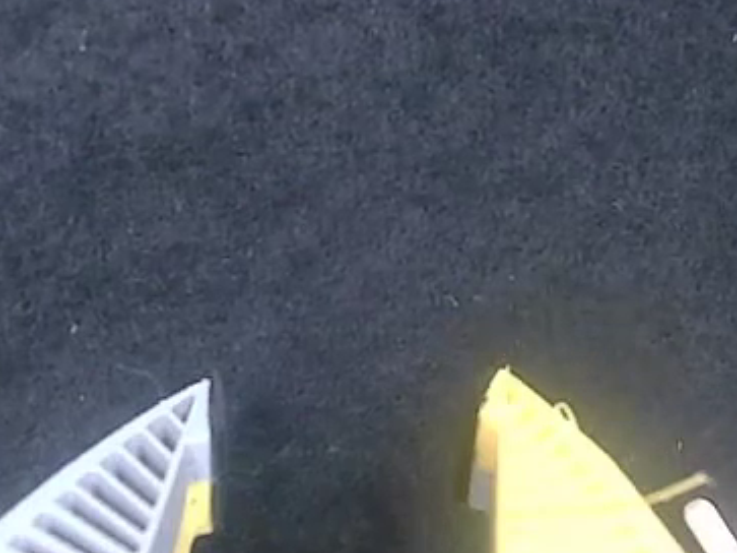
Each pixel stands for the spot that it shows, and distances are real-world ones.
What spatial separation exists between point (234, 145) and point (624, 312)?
7.5 cm

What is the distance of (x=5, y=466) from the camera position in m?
0.13

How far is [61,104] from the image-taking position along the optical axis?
13.5 centimetres

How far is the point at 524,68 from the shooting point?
0.535 ft

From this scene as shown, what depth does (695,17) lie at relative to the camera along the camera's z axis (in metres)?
0.18

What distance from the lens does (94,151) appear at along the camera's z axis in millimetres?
136

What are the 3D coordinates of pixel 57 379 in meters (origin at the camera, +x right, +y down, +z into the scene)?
(-0.045, 0.015, 0.133)

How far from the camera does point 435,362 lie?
15.5 centimetres

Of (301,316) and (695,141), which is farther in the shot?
(695,141)

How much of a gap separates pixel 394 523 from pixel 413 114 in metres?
0.07

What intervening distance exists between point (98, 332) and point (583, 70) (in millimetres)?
96

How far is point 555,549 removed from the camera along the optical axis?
0.10 meters

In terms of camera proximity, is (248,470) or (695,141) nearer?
(248,470)

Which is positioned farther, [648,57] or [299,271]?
[648,57]

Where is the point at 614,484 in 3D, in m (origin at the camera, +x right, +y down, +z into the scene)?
(0.029, 0.025, 0.113)

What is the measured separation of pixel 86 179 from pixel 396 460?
0.218 feet

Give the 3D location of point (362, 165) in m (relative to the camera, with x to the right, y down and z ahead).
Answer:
(-0.001, -0.018, 0.151)

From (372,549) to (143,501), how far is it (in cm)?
5.9

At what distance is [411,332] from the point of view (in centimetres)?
15.3

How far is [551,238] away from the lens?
0.535ft
